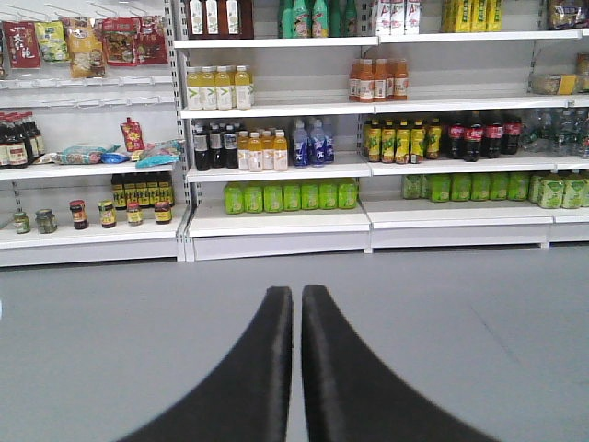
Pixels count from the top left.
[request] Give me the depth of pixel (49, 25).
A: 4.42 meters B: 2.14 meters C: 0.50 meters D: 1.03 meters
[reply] B
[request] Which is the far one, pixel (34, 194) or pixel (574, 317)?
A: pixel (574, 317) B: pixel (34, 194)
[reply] B
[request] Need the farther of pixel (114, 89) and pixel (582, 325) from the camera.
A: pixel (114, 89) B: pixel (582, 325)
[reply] A
